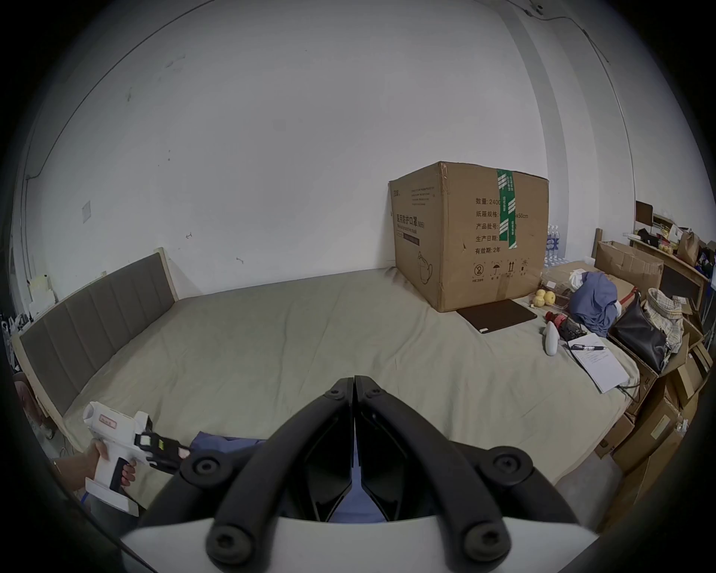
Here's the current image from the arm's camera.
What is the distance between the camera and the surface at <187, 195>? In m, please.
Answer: 0.922 meters.
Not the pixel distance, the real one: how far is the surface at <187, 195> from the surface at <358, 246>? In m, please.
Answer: 1.100 meters.
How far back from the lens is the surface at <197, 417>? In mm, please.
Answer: 331 millimeters.
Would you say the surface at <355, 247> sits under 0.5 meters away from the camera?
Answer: No.
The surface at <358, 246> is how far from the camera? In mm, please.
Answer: 1184 millimeters.
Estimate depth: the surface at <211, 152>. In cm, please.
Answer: 86.3 centimeters.
